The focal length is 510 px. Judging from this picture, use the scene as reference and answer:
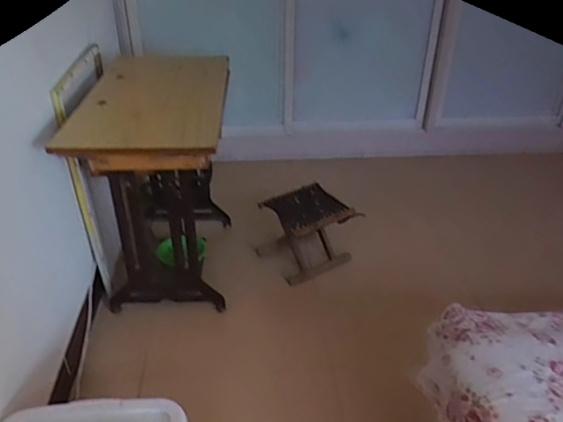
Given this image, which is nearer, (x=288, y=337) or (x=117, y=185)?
(x=117, y=185)

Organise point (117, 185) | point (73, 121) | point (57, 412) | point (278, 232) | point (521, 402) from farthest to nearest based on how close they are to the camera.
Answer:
point (278, 232) → point (117, 185) → point (73, 121) → point (57, 412) → point (521, 402)

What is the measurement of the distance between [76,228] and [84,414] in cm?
74.2

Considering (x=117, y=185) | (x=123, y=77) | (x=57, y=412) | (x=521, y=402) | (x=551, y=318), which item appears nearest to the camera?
(x=521, y=402)

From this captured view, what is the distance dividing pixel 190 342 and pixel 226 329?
14.1 centimetres

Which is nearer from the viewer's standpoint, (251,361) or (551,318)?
(551,318)

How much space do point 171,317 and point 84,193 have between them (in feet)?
1.778

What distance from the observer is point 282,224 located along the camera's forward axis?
2103 millimetres

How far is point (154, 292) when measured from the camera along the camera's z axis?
6.041ft

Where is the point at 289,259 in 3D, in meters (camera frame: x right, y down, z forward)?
(0.035, 0.204, 2.114)

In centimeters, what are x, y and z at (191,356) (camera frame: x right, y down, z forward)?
(-32.5, 52.8, 184.1)

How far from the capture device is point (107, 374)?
1570 mm

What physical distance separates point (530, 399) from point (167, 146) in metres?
1.005

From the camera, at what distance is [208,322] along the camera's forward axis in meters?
1.885

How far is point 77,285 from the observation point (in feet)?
5.349

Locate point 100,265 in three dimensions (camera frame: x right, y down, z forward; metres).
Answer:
(-0.655, 0.197, 1.831)

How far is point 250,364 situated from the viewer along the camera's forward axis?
183.2 cm

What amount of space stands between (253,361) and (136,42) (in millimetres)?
1620

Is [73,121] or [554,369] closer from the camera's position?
[554,369]

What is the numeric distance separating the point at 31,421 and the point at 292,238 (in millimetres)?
1212

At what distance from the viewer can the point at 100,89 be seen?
5.506 ft

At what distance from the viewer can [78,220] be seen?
1.699m

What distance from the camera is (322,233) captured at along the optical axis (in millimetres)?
2158
